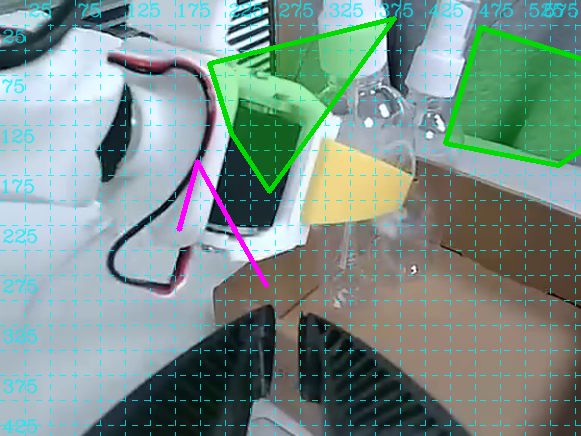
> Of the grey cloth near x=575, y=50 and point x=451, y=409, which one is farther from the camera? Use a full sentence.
When point x=451, y=409 and the grey cloth near x=575, y=50 are compared by camera distance, the farther is the grey cloth near x=575, y=50.
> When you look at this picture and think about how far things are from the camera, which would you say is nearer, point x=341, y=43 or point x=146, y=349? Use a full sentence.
Between point x=341, y=43 and point x=146, y=349, the lens is nearest to point x=341, y=43.
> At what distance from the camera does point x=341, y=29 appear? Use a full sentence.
From the lens, point x=341, y=29 is about 19.0 centimetres away.
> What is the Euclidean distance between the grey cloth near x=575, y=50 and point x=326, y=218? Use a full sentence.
Point x=326, y=218 lies at a distance from the grey cloth near x=575, y=50 of about 31.4 centimetres.
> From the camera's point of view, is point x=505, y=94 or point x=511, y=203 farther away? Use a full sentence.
Measured from the camera, the farther of point x=511, y=203 and point x=505, y=94 is point x=505, y=94.
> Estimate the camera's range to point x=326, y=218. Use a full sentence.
The distance between the camera and point x=326, y=218 comes out to 15.2 centimetres.
